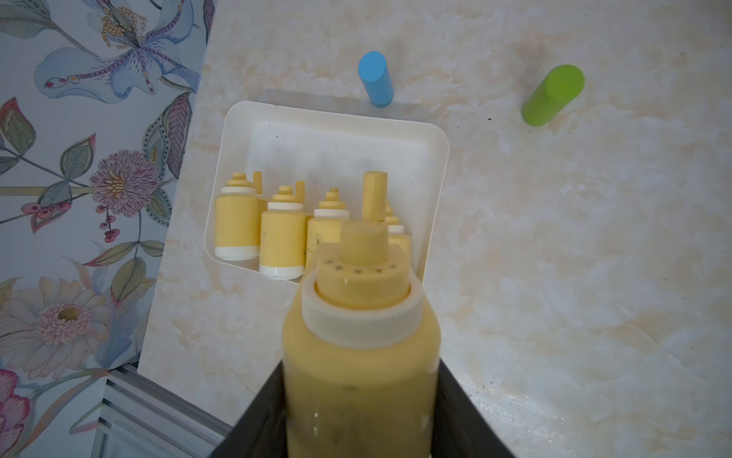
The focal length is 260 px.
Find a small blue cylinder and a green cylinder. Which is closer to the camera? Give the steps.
Small blue cylinder: pixel (376, 79), depth ~ 25.6 cm
Green cylinder: pixel (552, 94), depth ~ 21.8 cm
Depths: 21.8 < 25.6
Closer: green cylinder
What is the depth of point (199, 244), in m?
0.371
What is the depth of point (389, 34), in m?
0.312
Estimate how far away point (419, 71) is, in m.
0.302
